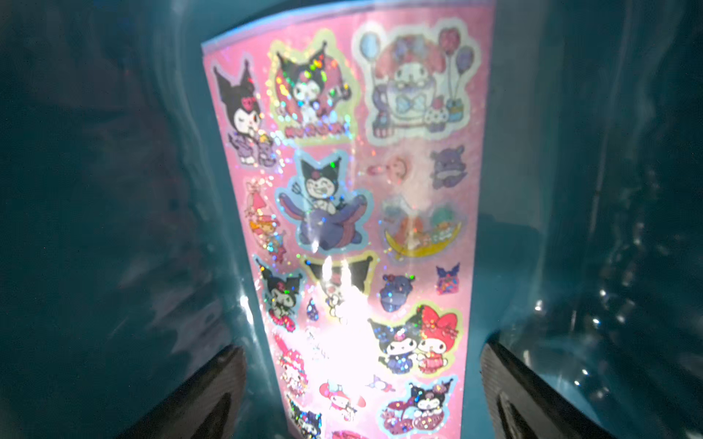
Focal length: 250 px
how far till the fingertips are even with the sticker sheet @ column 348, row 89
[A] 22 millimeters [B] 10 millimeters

B

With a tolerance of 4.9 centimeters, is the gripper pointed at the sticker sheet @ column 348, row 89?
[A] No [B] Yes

A

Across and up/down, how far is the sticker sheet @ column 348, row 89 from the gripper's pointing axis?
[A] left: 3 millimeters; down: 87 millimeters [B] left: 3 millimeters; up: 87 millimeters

B

